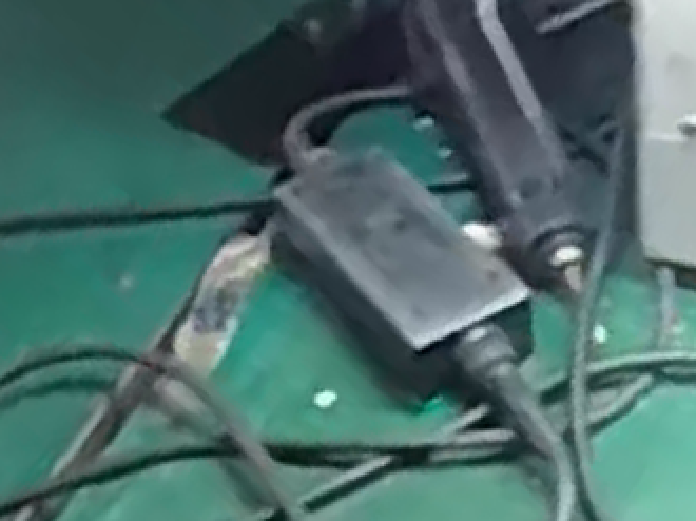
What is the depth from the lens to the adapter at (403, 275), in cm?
63.7
